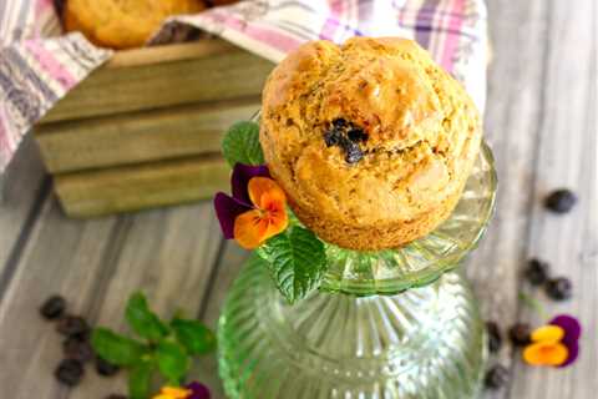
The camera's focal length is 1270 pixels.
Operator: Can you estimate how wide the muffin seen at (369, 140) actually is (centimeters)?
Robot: 7.6 centimeters
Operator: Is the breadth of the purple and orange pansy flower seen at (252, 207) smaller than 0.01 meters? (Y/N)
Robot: N
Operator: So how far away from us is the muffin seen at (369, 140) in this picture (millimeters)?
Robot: 420 millimeters
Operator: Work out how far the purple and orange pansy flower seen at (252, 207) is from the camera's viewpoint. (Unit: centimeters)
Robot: 44.7 centimeters
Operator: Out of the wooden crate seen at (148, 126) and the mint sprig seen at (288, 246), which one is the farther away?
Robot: the wooden crate
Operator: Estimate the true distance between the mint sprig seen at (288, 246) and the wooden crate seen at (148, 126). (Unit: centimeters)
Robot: 16.4 centimeters
